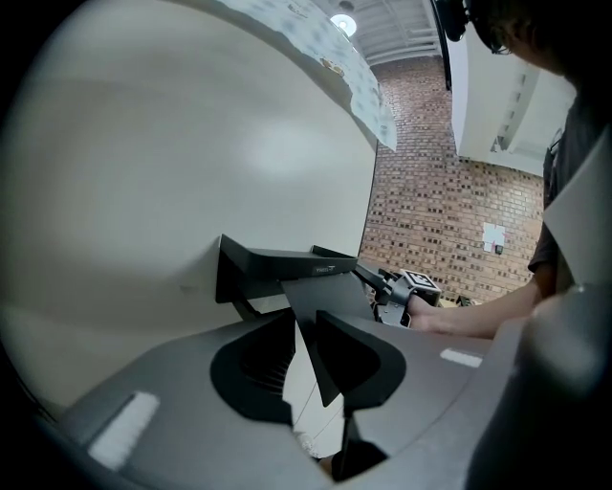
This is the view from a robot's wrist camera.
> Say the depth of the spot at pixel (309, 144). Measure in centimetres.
The camera sees the spot at pixel (309, 144) at a depth of 23.6 cm.
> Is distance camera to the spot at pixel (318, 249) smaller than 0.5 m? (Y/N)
Y.
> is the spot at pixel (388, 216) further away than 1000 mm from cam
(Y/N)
Y.
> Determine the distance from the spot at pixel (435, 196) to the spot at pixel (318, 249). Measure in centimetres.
The distance from the spot at pixel (435, 196) to the spot at pixel (318, 249) is 205.6 cm.
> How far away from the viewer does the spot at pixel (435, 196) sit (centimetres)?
The spot at pixel (435, 196) appears at a camera distance of 141.3 cm.
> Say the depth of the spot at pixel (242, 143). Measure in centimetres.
The spot at pixel (242, 143) lies at roughly 16.2 cm from the camera.
